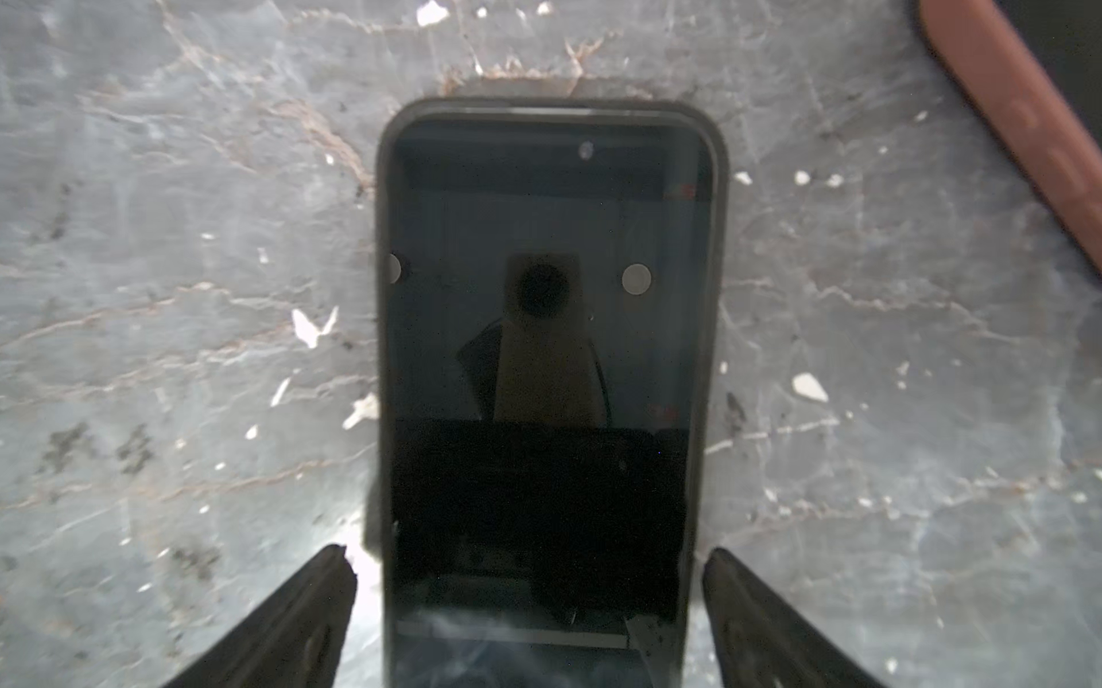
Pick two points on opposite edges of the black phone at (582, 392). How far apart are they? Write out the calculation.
True size: about 8.1 cm
Edge pixels: (379, 392), (709, 392)
Size in the image = 709 - 379 = 330 px
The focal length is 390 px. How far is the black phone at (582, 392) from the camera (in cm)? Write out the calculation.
Distance from the camera = focal length * true size / size in the image = 390 * 8.1 / 330 = 9.6 cm
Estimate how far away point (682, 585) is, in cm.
9.9
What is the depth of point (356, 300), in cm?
9.5
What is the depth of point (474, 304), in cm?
9.3
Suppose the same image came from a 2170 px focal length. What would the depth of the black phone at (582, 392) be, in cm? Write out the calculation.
Distance from the camera = focal length * true size / size in the image = 2170 * 8.1 / 330 = 53.3 cm
